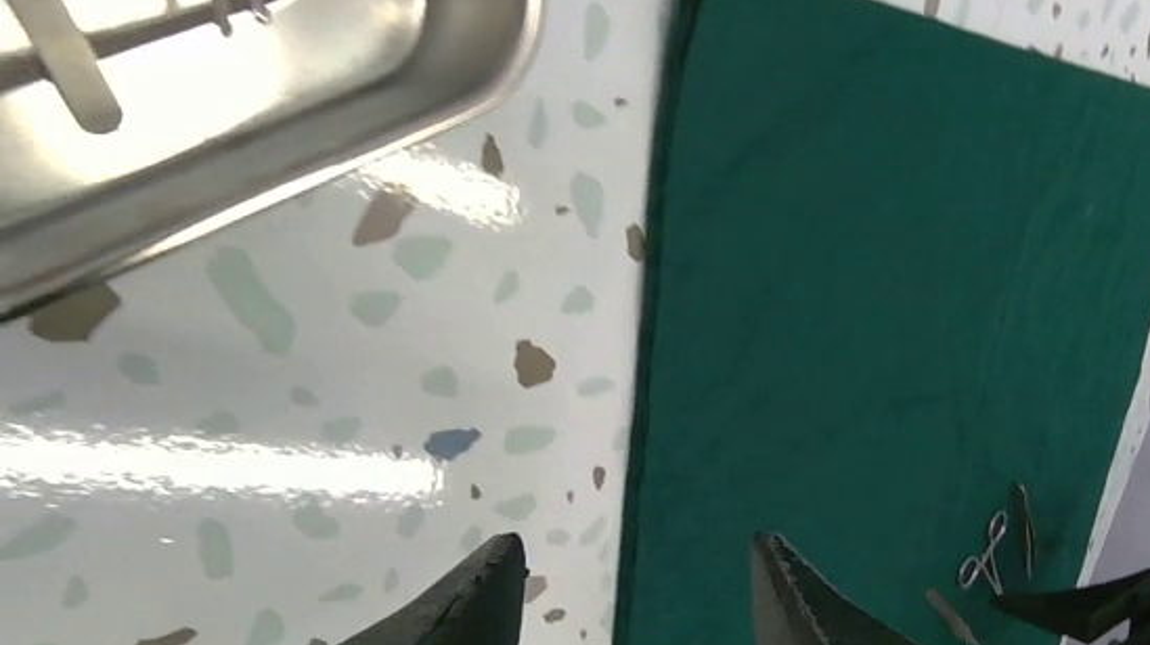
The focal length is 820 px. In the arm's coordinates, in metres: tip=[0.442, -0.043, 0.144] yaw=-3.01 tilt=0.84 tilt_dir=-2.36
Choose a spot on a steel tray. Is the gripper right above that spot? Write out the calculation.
Steel tray: at (419, 47)
Going straight down, the gripper lands at: (354, 365)
Offset right in the picture ~ 0.027 m
Offset up in the picture ~ 0.086 m
Picture right, in the arm's axes = (cos(yaw), sin(yaw)) = (cos(-3.01), sin(-3.01)) = (-0.991, -0.131)
Picture up, in the arm's axes = (-sin(yaw), cos(yaw)) = (0.131, -0.991)
Move = offset right * picture right + offset up * picture up = 0.027 * (-0.991, -0.131) + 0.086 * (0.131, -0.991) = (-0.015, -0.089) m
Goal = tip + move = (0.442, -0.043) + (-0.015, -0.089) = (0.427, -0.132) m
Distance to move = sqrt((-0.015)**2 + (-0.089)**2) = 0.090 m
Lined up (within 0.02 m)? 0.090 >= 0.02, so no
